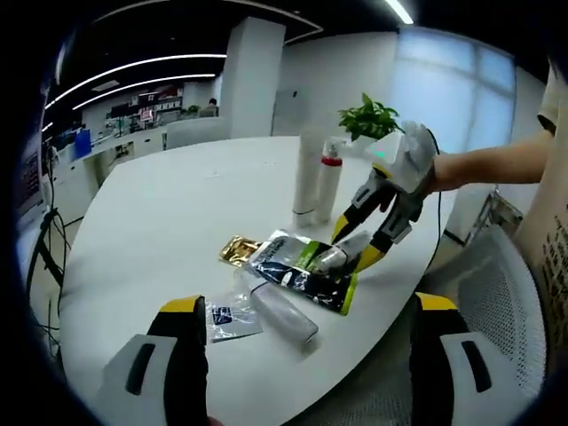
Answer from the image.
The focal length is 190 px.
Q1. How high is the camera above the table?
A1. 210 mm

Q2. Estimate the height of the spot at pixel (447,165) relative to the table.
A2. 190 mm

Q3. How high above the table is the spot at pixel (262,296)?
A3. 27 mm

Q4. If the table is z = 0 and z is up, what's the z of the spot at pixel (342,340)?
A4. 0 mm

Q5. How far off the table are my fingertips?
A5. 100 mm

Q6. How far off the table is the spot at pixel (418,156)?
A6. 191 mm

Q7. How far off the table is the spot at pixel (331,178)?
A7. 93 mm

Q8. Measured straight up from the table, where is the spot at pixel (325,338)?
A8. 0 mm

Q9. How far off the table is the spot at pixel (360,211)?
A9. 86 mm

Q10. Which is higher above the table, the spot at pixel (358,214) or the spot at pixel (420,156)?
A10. the spot at pixel (420,156)

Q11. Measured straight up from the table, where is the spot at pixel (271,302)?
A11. 28 mm

